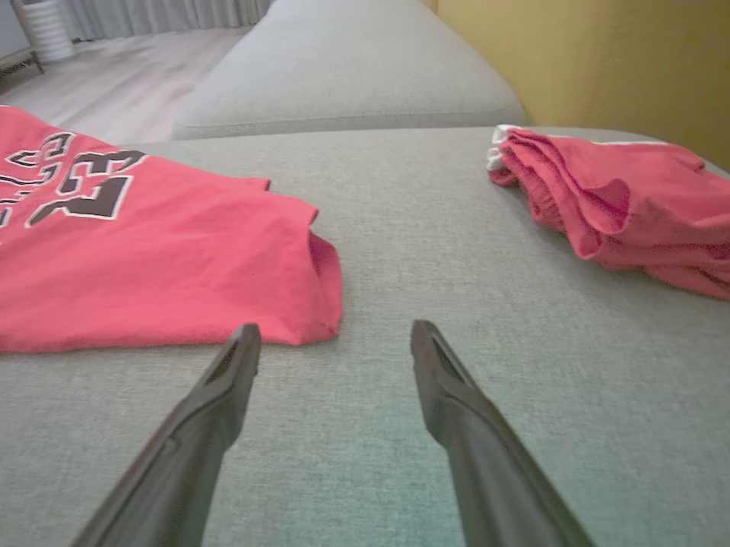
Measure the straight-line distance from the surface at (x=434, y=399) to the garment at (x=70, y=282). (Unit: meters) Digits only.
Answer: 0.211
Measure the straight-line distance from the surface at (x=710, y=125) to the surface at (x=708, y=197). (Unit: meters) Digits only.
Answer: 0.439
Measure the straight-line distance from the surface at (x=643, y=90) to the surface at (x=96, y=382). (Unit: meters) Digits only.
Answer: 0.648
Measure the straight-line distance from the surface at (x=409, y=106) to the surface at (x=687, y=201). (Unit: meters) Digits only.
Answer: 0.414
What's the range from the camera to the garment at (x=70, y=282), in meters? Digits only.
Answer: 0.192
